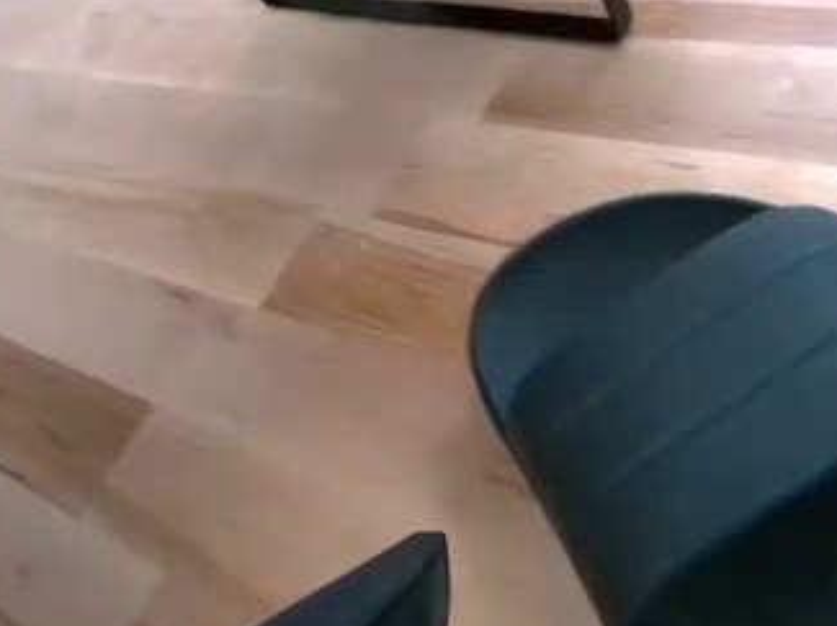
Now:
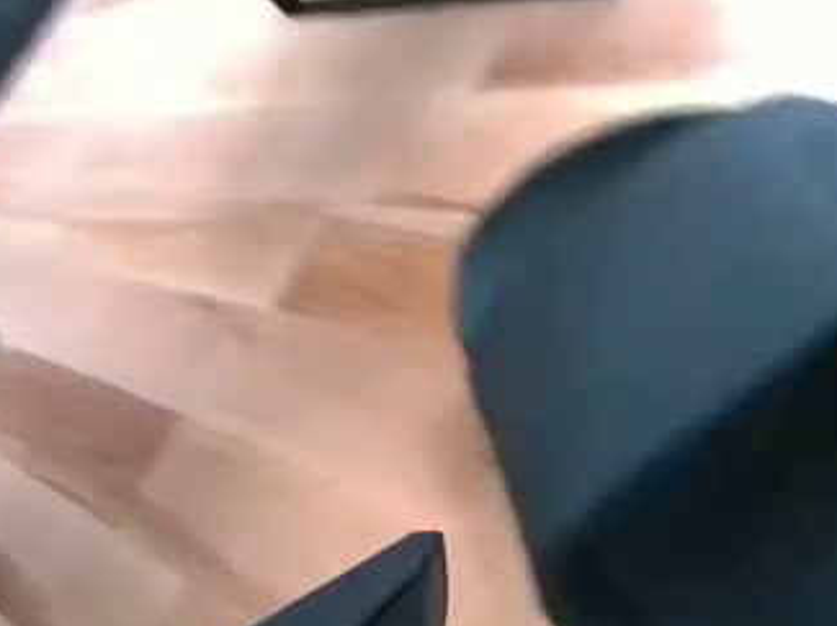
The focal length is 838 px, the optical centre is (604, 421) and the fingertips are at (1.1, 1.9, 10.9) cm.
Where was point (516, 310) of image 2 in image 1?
[574, 382]
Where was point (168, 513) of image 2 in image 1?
[140, 505]
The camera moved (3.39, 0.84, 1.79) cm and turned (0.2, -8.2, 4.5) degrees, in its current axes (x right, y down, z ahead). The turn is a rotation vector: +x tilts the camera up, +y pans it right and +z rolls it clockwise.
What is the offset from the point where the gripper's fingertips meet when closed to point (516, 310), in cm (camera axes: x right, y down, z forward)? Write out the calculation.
Same point in image 1: (574, 382)
Lens distortion: small
With the camera's turn undone = (574, 382) rotated by (-0.2, 8.2, -4.5) degrees = (691, 383)
Parallax in x = 691 − 516 = 175 px
Pixels from centre = 691 − 604 = 87 px
Depth = (focal length × move right − pixels from centre × move ahead) / parallax = (838 × 3.39 − 87 × 1.79) / 175 = (2840.82 − 155.73) / 175 = 2685.09 / 175 = 15.3 cm
Right of the camera = (x − centre x) × depth / focal length = (516 − 604) × 15.3 / 838 = -1.6 cm
Down from the camera = (y − centre y) × depth / focal length = (310 − 421) × 15.3 / 838 = -2.0 cm
From the fingertips = (right, down, depth) − fingertips = (-1.6, -2.0, 15.3) − (1.1, 1.9, 10.9) = (-2.7, -3.9, 4.4) cm
Between the fingers? no
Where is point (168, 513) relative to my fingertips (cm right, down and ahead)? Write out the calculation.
Same point in image 1: (140, 505)
Lens distortion: small
With the camera's turn undone = (140, 505) rotated by (-0.2, 8.2, -4.5) degrees = (293, 532)
Parallax in x = 293 − 168 = 125 px
Pixels from centre = 293 − 604 = -311 px
Depth = (focal length × move right − pixels from centre × move ahead) / parallax = (838 × 3.39 − (-311) × 1.79) / 125 = (2840.82 − (-556.69)) / 125 = 3397.51 / 125 = 27.2 cm
Right of the camera = (x − centre x) × depth / focal length = (168 − 604) × 27.2 / 838 = -14.2 cm
Down from the camera = (y − centre y) × depth / focal length = (513 − 421) × 27.2 / 838 = 3.0 cm
From the fingertips = (right, down, depth) − fingertips = (-14.2, 3.0, 27.2) − (1.1, 1.9, 10.9) = (-15.3, 1.1, 16.3) cm
Between the fingers? no
